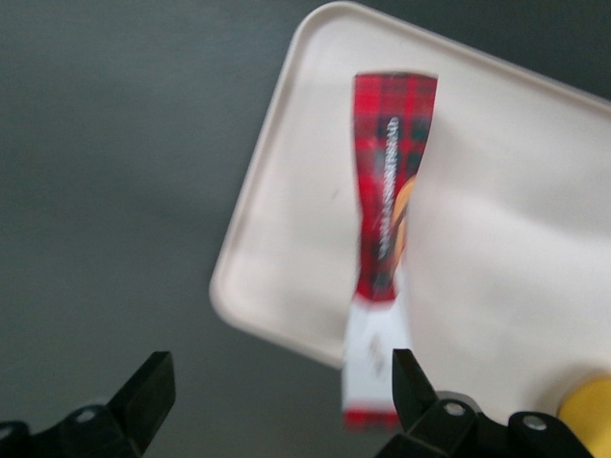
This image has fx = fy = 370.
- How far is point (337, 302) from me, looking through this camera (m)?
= 0.322
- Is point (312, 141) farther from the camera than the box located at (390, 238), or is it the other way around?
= point (312, 141)
